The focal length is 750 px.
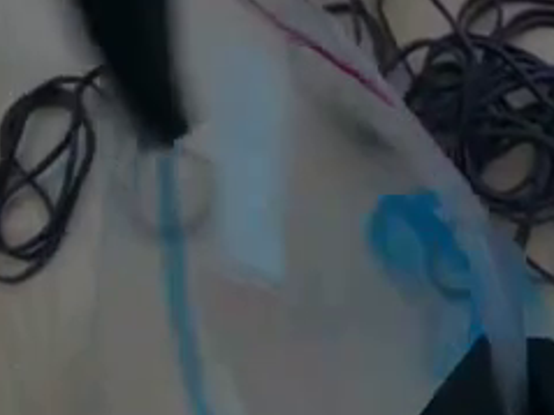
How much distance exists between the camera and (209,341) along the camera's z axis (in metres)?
0.268

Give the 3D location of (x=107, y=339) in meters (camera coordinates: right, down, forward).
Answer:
(-0.056, 0.046, 0.275)

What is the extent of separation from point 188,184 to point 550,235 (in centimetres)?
13.3

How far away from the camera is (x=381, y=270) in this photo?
0.264 meters

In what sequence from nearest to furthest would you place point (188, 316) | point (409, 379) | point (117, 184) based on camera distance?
point (409, 379)
point (188, 316)
point (117, 184)

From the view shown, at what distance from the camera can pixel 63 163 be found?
0.300 meters

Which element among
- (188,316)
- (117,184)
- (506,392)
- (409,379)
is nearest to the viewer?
(506,392)

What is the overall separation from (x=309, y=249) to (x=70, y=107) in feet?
0.352

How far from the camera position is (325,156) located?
0.282 m

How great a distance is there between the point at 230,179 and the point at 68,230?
60 mm

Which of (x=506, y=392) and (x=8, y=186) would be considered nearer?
(x=506, y=392)

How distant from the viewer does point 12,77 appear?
0.315m

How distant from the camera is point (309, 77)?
29.4cm

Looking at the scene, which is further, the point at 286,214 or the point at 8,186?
the point at 8,186

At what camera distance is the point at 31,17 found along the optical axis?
0.323 meters

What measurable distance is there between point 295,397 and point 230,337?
31 mm

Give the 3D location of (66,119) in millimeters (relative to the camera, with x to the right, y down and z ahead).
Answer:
(-76, -32, 306)

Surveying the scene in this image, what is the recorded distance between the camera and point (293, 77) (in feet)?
0.967

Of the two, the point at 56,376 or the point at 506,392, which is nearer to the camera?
the point at 506,392

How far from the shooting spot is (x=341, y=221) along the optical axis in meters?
0.273

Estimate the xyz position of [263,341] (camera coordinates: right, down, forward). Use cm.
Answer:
(-0.4, 4.6, 26.4)

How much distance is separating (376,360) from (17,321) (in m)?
0.126

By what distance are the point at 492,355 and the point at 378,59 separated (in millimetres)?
212
